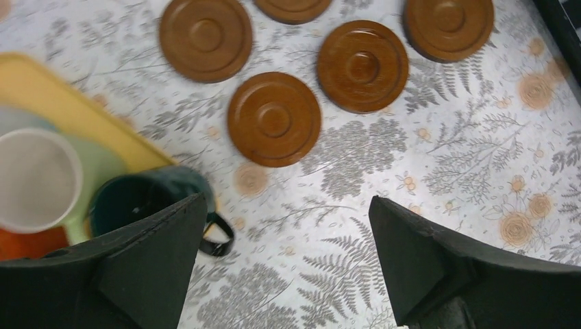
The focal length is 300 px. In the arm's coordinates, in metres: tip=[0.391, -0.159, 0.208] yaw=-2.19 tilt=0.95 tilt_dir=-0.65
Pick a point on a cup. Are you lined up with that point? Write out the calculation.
Cup: pixel (57, 166)
Going straight down, the gripper lands at: (282, 196)
Gap right in the picture ≈ -0.218 m
Gap up in the picture ≈ 0.028 m
Picture right, in the arm's axes = (cos(yaw), sin(yaw)) = (cos(-2.19), sin(-2.19)) = (-0.580, -0.814)
Picture up, in the arm's axes = (-sin(yaw), cos(yaw)) = (0.814, -0.580)
Move = gap right × picture right + gap up × picture up = -0.218 × (-0.580, -0.814) + 0.028 × (0.814, -0.580) = (0.149, 0.161) m
Goal = tip + move = (0.391, -0.159) + (0.149, 0.161) = (0.540, 0.002) m
Distance to move = √(0.149² + 0.161²) = 0.219 m
Lined up (within 0.02 m)? 0.219 ≥ 0.02, so no
